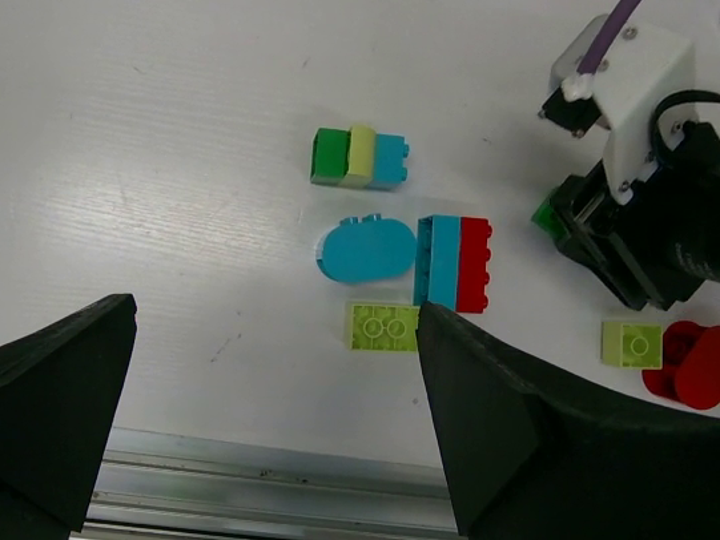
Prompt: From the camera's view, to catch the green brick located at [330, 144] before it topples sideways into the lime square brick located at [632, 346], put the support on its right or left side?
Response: right

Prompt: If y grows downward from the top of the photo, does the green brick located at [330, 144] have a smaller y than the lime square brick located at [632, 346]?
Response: yes

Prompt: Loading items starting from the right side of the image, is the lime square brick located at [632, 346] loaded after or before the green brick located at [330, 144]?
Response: before

